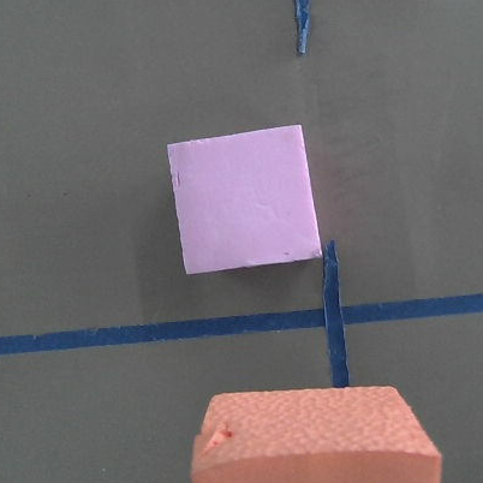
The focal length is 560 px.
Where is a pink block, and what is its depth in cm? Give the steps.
Pixel: (242, 184)
Opposite edges: (177, 209), (310, 190)
Span in pixels = sqrt((310 - 177)**2 + (209 - 190)**2) = 134 px
Actual span ~ 6.1 cm
Distance = focal length * actual span / span in pixels = 560 * 6.1 / 134 = 25.5 cm
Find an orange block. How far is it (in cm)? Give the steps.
Pixel: (335, 436)
Opposite edges: (196, 437), (428, 437)
Span in pixels = 428 - 196 = 232 px
Actual span ~ 5.4 cm
Distance = focal length * actual span / span in pixels = 560 * 5.4 / 232 = 13.0 cm
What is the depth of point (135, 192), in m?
0.315
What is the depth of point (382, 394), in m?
0.145
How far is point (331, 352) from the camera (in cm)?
30.7
